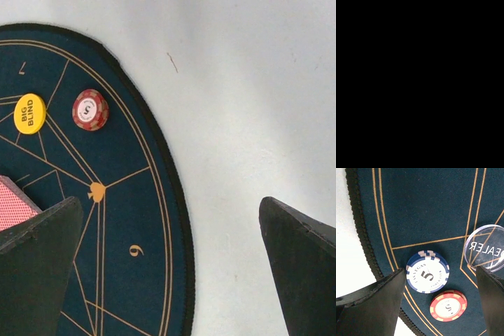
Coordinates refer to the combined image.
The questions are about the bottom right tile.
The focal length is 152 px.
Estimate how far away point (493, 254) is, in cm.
15.5
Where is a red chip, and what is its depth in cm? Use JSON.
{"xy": [448, 305], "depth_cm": 16.7}
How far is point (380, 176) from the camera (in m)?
0.12
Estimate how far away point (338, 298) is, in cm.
7.5
